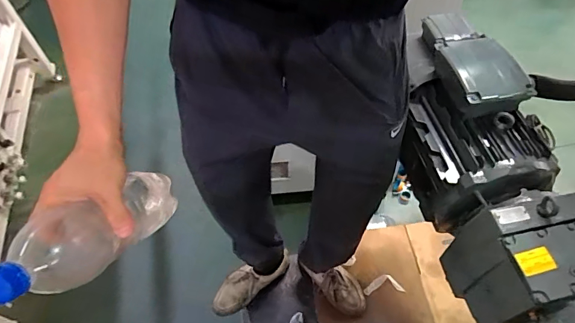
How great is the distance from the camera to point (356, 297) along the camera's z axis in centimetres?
118.7

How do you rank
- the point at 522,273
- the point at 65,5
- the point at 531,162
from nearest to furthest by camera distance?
the point at 65,5 → the point at 522,273 → the point at 531,162

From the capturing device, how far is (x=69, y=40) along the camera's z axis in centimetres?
42.5

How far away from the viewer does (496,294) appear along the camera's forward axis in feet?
1.951

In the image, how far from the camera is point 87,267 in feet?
1.420

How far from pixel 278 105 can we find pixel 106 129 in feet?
0.892

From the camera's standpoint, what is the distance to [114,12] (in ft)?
1.464

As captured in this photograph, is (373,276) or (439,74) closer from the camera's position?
(439,74)

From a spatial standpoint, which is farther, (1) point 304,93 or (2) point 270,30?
(1) point 304,93

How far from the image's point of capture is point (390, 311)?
120.3cm

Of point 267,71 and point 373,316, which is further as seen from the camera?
point 373,316

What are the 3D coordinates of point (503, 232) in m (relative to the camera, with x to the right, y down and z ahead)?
(0.341, 0.112, 0.599)

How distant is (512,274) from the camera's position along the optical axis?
566mm

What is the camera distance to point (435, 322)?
1.176 meters

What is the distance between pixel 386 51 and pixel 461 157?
0.260 m

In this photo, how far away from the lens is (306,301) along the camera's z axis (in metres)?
1.274

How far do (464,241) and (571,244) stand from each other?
6.82 inches

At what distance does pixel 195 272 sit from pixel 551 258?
2.118 m

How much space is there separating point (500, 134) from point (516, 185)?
96 millimetres

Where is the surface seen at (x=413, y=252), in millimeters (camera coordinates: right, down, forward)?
(425, 307, 1301)

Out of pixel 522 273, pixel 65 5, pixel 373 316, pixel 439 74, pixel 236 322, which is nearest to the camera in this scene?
pixel 65 5

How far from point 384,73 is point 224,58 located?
24.8cm

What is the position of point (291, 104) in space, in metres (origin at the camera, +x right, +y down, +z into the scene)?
(0.009, -0.090, 0.636)
